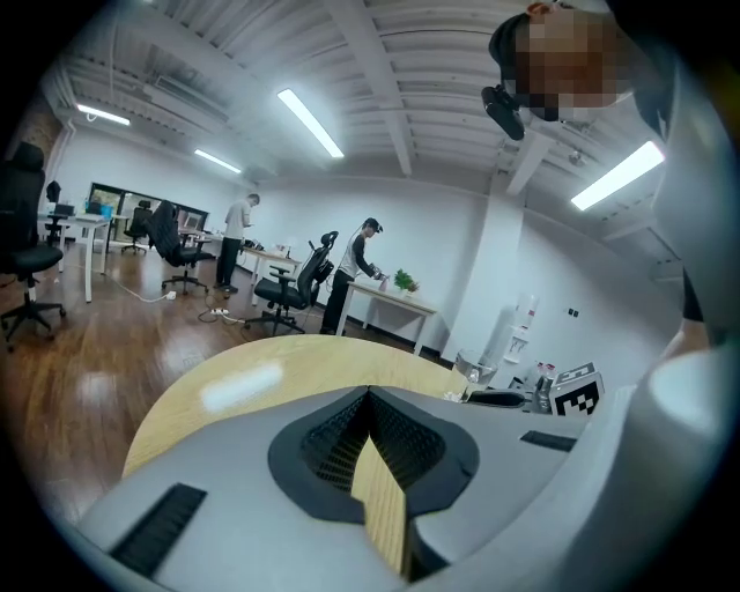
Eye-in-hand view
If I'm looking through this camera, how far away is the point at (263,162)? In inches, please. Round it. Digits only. 122
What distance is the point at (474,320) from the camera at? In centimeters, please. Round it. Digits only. 215
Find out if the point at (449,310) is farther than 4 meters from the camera no
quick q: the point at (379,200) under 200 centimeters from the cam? no
